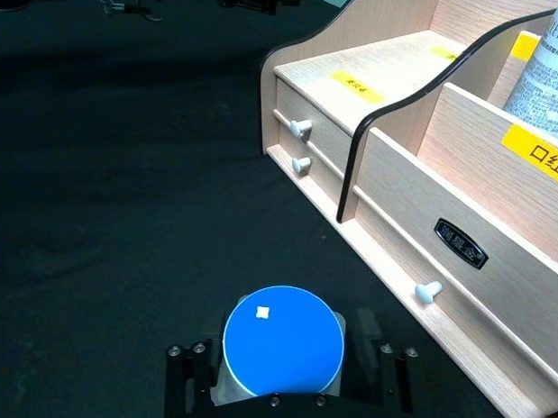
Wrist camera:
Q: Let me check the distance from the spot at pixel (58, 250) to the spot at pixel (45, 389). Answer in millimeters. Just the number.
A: 99
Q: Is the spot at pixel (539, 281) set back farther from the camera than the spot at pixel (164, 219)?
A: no
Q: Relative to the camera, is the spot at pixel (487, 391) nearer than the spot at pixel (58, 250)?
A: yes
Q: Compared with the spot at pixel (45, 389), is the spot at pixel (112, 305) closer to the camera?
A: no
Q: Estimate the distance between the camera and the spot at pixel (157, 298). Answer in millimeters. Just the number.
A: 231
